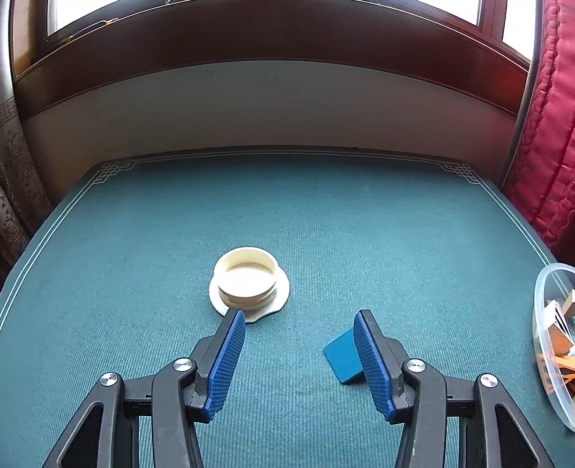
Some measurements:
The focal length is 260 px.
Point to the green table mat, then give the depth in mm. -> column 297, row 222, 277 mm
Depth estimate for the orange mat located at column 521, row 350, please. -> No orange mat visible
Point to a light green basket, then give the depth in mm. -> Can't see any light green basket
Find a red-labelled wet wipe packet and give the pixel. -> No red-labelled wet wipe packet visible
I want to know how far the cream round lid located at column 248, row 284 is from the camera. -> 195 mm
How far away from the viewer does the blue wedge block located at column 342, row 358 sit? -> 157 mm
